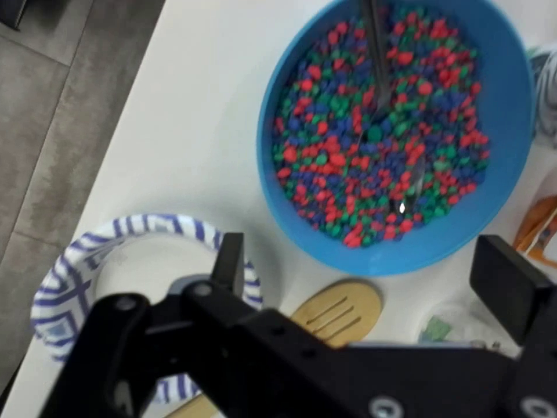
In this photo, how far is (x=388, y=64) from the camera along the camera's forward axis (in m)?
0.264

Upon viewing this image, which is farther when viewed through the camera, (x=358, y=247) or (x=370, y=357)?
(x=358, y=247)

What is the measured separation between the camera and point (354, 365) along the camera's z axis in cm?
7.8

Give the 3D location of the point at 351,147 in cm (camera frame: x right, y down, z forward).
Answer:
(4.7, -4.0, 27.5)

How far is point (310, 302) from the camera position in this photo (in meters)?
0.352

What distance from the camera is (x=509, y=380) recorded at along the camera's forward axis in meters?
0.076

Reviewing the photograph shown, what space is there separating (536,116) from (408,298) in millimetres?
180

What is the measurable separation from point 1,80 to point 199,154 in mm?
984

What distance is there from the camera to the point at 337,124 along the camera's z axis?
269mm

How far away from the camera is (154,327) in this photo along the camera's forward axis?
10.9cm

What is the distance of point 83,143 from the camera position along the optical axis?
110.5 centimetres

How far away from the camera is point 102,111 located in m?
1.087

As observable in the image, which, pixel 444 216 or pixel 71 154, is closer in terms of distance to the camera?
pixel 444 216

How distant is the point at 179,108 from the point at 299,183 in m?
0.097

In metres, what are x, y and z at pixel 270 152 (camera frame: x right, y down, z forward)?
(-0.005, -0.034, 0.258)

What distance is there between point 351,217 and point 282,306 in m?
0.111

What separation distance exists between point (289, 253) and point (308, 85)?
0.138 meters

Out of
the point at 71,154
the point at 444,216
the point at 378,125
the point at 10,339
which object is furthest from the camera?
the point at 10,339

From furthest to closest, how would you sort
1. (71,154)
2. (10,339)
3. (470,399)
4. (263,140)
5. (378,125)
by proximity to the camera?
(10,339) > (71,154) > (378,125) > (263,140) > (470,399)

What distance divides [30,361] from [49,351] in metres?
0.057

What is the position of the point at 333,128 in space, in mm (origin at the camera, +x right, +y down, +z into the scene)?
(35, -51, 270)

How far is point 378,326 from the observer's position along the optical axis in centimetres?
37.8
